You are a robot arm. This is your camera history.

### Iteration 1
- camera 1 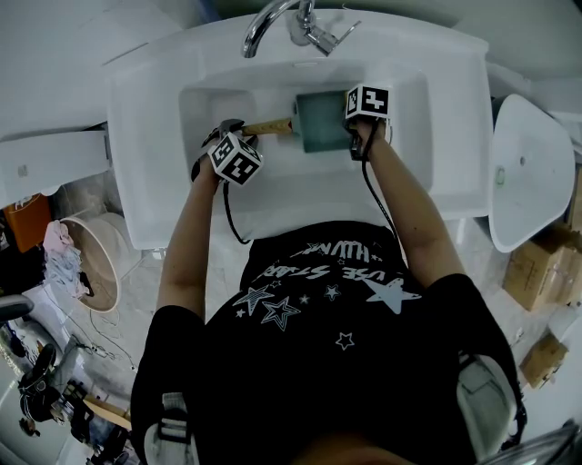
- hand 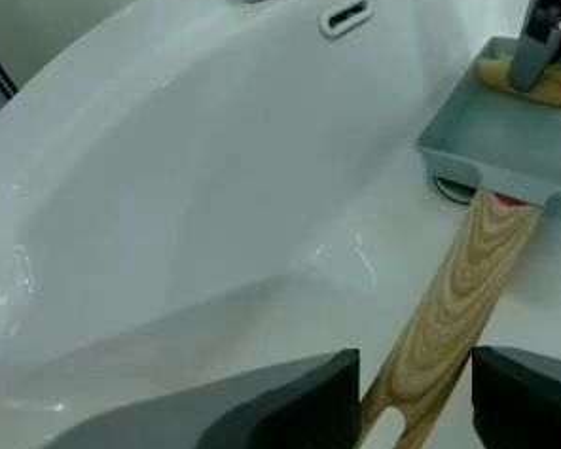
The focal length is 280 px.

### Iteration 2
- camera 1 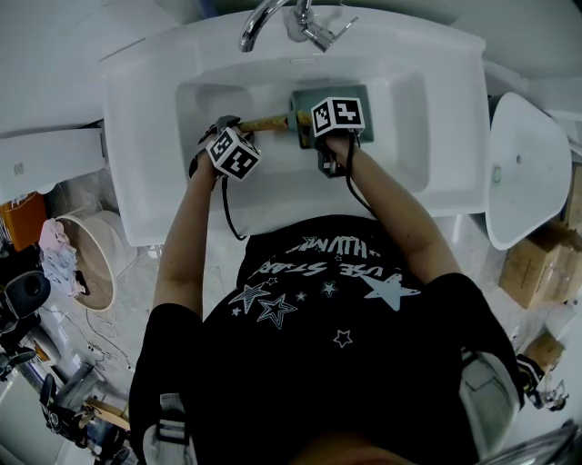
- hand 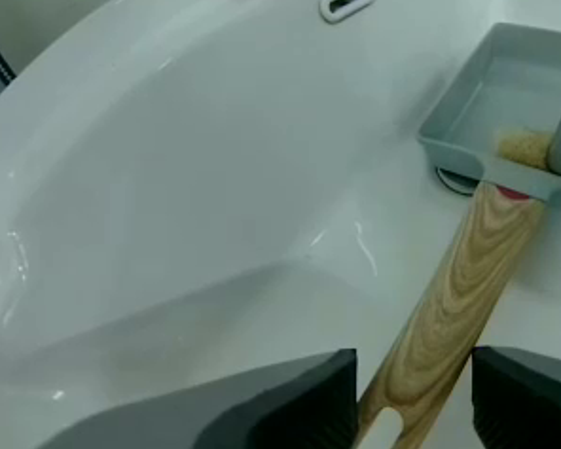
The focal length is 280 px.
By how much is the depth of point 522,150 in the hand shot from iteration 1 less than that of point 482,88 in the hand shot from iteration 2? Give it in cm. 4.0
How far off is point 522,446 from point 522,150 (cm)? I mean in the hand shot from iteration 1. 21.6
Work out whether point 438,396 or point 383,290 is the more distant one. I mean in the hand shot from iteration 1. point 383,290
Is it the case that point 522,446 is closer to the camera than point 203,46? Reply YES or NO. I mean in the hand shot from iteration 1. YES.
